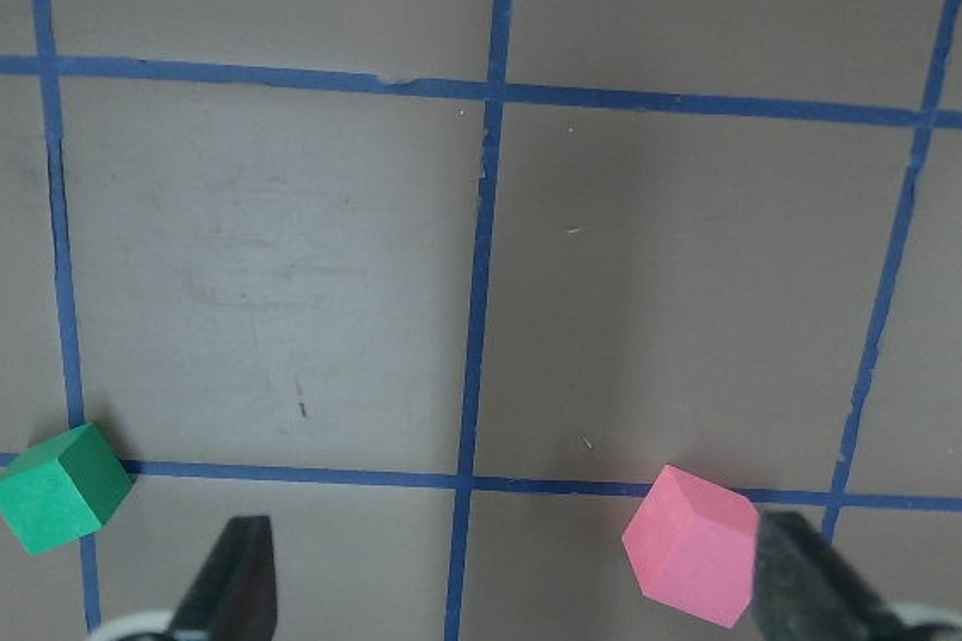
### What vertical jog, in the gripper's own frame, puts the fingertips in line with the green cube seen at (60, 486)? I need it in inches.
In the gripper's frame, the vertical correction needed to align with the green cube seen at (60, 486) is 4.1 inches down.

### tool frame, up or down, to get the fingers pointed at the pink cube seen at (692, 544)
For pointing at the pink cube seen at (692, 544), the required vertical shift in the tool frame is down.

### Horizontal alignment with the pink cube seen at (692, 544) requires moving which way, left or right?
I'm going with right.

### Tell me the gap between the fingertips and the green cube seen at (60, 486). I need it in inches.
The green cube seen at (60, 486) is 14.7 inches away.

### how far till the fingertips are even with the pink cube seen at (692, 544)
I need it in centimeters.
I'd say 27.3 centimeters.

